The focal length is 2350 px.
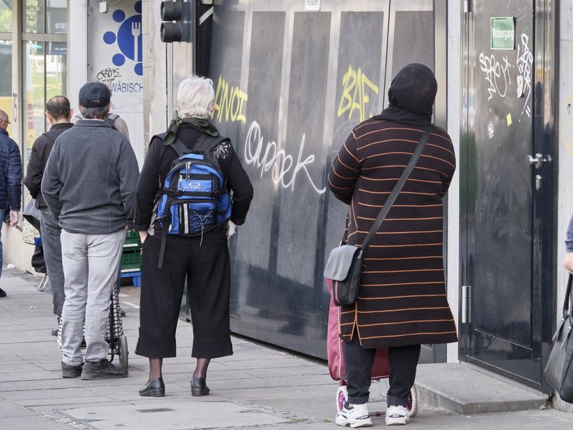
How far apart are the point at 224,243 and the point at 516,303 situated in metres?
1.77

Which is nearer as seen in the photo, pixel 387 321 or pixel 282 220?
pixel 387 321

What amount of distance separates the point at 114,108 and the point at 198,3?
6.59 meters

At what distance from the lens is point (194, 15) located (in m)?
19.9

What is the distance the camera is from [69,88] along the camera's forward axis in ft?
89.0

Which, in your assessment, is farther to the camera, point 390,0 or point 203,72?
point 203,72

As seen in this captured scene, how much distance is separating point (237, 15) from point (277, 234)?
2.31 meters

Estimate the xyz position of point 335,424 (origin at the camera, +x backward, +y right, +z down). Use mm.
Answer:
(-11916, 250, 1058)

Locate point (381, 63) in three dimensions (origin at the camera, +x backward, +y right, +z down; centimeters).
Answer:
(-1545, 63, -100)

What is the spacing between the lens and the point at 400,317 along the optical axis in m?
11.3

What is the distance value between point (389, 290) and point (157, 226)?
2.21 m

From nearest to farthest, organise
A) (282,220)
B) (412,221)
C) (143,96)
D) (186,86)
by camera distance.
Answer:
(412,221) → (186,86) → (282,220) → (143,96)

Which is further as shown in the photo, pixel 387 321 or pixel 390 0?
pixel 390 0

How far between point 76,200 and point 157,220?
1.43 m

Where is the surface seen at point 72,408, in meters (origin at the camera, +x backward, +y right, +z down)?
(-12.90, -1.17, 1.06)

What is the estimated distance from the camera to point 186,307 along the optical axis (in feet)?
66.7

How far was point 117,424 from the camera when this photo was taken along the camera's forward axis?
11.8 meters

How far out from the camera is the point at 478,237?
44.6 feet

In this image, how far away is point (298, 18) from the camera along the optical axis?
17.4 meters

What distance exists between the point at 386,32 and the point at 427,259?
419cm

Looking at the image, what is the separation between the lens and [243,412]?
12662 mm

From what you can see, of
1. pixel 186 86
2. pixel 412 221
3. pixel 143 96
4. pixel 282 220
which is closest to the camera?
pixel 412 221

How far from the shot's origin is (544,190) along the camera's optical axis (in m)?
12.3
